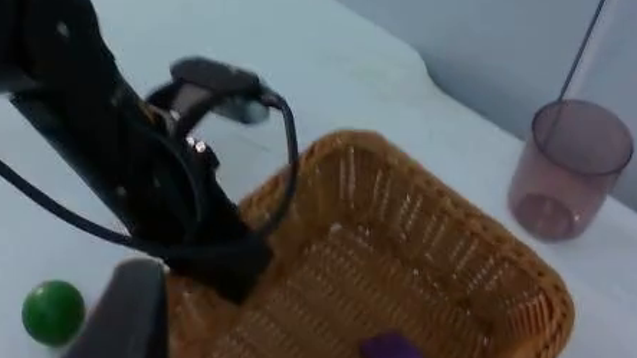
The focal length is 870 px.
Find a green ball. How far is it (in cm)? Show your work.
Position in the image: (53, 305)
Opposite edges: (30, 335), (76, 289)
Apparent size = sqrt((76 - 30)**2 + (335 - 289)**2) = 65 px
Real size ~ 4.4 cm
Distance = focal length * real size / apparent size = 870 * 4.4 / 65 = 58.9 cm
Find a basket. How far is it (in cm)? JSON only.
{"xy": [383, 250], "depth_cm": 66.1}
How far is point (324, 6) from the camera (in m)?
0.894
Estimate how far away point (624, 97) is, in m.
0.695
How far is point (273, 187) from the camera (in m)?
0.624
